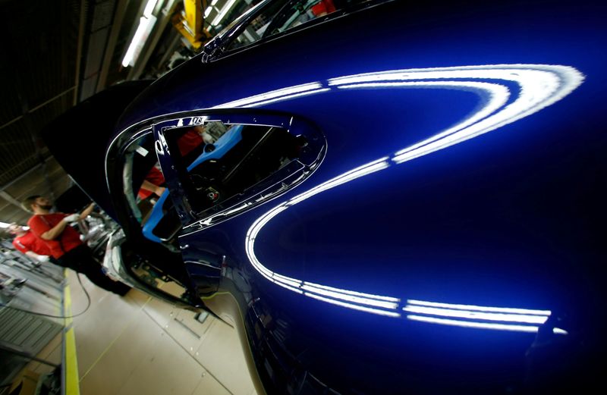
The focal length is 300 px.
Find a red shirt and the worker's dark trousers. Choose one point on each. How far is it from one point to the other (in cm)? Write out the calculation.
Red shirt: pixel (60, 241), depth ≈ 342.9 cm
Worker's dark trousers: pixel (90, 269), depth ≈ 369.9 cm
Offset across the image ≈ 41.5 cm
Depth offset = 369.9 − 342.9 = 27.0 cm
Straight-line distance = √(offset across the image² + depth offset²) = √(41.5² + 27.0²) = 49.5 cm
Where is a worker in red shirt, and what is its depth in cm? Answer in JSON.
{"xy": [67, 242], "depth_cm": 348.7}
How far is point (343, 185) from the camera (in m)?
1.03
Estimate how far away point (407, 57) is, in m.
1.00
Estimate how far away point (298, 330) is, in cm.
103.0
